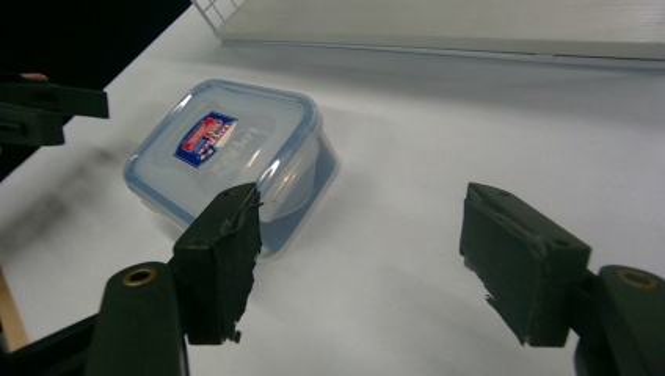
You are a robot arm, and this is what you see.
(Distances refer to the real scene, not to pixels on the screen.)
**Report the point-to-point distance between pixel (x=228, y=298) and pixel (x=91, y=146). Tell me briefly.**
I'd say 395 millimetres.

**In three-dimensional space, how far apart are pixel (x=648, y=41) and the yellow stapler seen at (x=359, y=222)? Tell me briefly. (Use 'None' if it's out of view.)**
None

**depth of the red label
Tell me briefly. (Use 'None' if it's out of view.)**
About 202 millimetres.

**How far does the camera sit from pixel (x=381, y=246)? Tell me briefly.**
About 178 millimetres.

